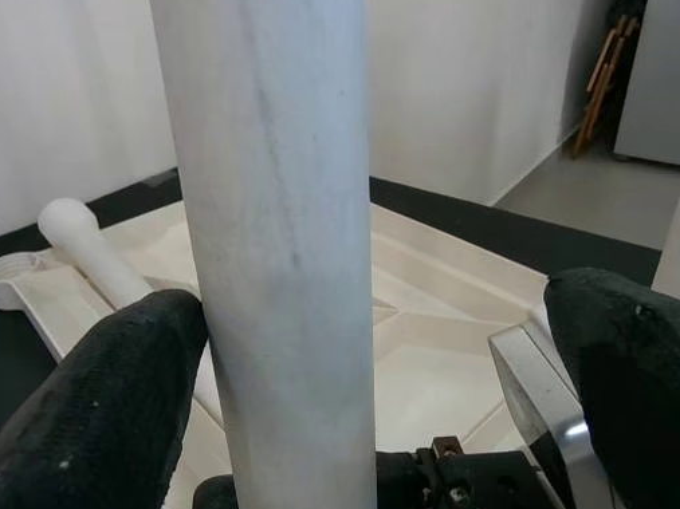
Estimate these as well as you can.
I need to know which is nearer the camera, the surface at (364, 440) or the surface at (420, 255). the surface at (364, 440)
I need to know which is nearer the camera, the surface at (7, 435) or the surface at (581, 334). the surface at (7, 435)
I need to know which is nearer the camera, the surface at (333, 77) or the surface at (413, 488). the surface at (333, 77)
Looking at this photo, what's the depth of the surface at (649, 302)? 3 inches
